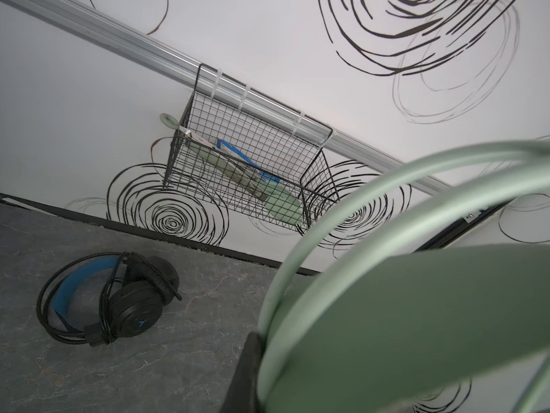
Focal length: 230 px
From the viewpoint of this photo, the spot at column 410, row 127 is 0.500 meters away.
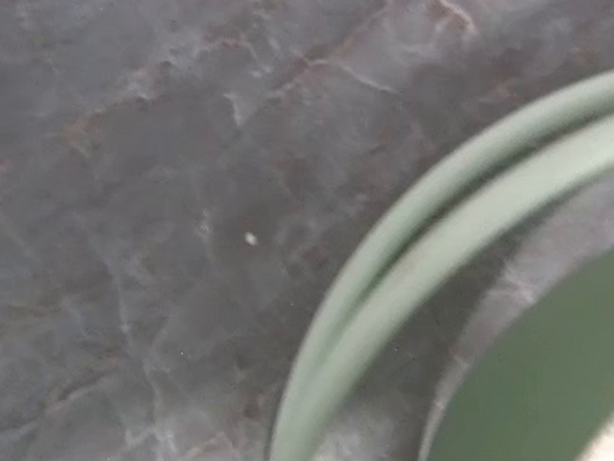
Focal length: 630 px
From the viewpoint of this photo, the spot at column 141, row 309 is 0.126 meters away.
